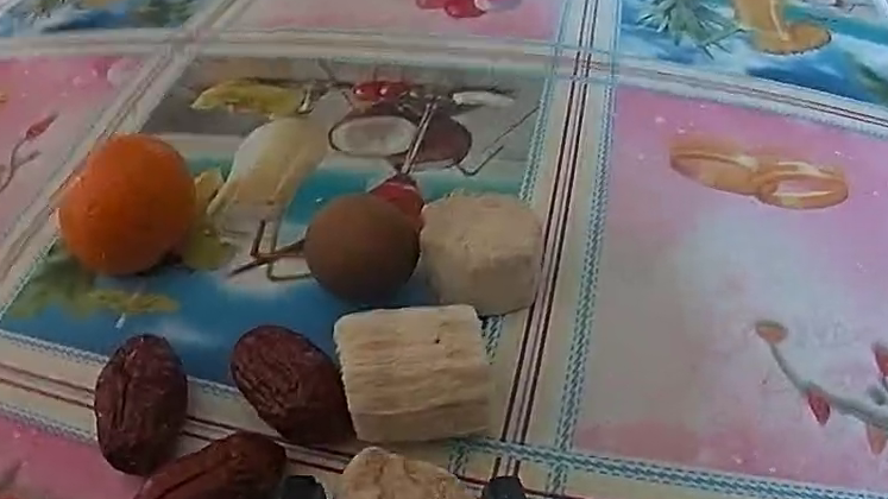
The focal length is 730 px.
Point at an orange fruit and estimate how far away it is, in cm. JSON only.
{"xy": [128, 209], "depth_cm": 15.3}
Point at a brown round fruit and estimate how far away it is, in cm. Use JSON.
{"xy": [360, 247], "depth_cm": 14.9}
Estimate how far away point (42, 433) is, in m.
0.142
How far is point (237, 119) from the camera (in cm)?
21.0
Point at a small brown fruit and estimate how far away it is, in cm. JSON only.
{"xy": [143, 381], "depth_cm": 13.5}
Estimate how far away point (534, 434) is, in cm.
13.6
